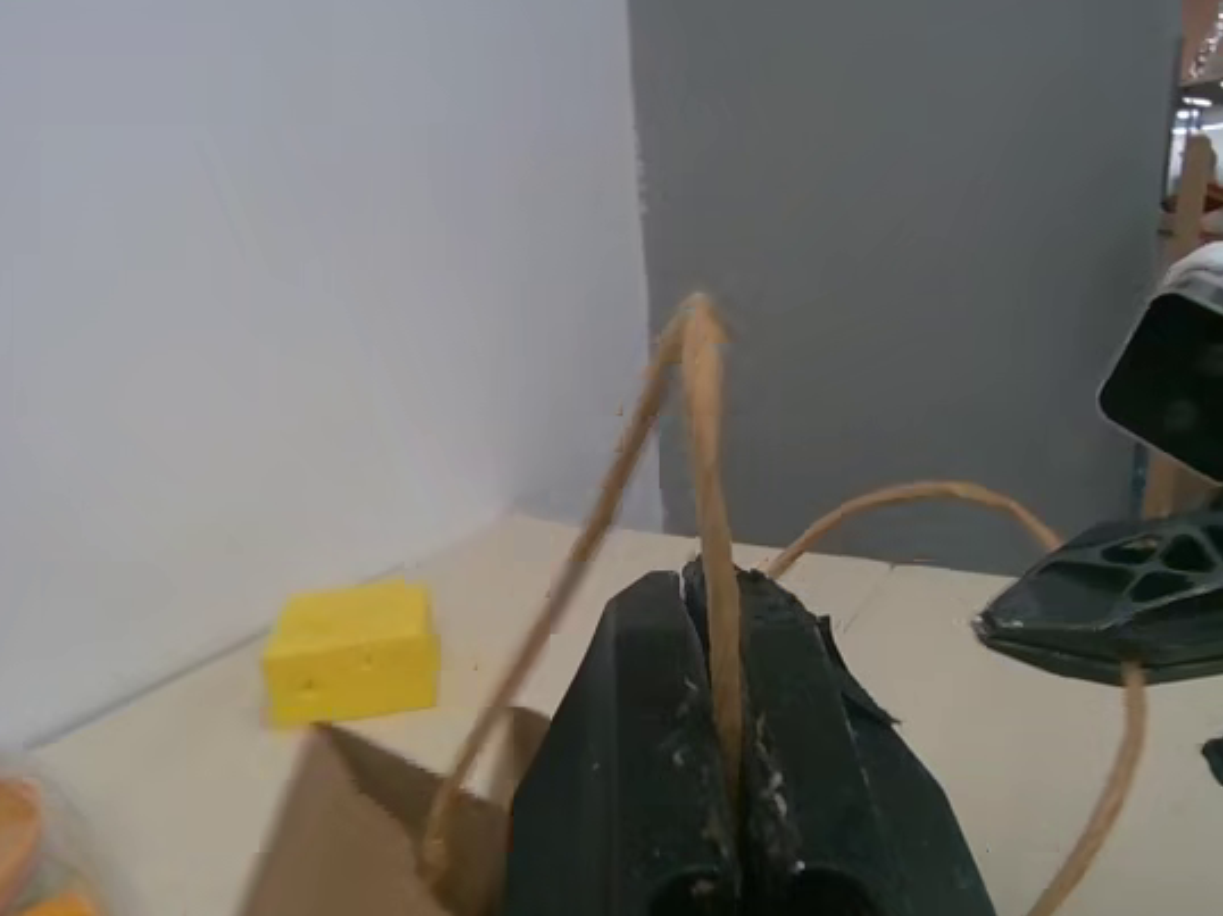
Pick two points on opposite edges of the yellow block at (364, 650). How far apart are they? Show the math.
True span ≈ 9.8 cm
Edge pixels: (265, 666), (434, 640)
Apparent span = √((434 − 265)² + (666 − 640)²) = 171 px
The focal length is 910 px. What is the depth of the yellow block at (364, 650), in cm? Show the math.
Depth = focal length × true span ÷ apparent span = 910 × 9.8 ÷ 171 = 52.2 cm
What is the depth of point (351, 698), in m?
0.539
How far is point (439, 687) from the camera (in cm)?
56.9
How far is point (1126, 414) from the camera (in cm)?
22.0
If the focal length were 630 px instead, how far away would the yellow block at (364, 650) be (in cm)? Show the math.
Depth = focal length × true span ÷ apparent span = 630 × 9.8 ÷ 171 = 36.1 cm
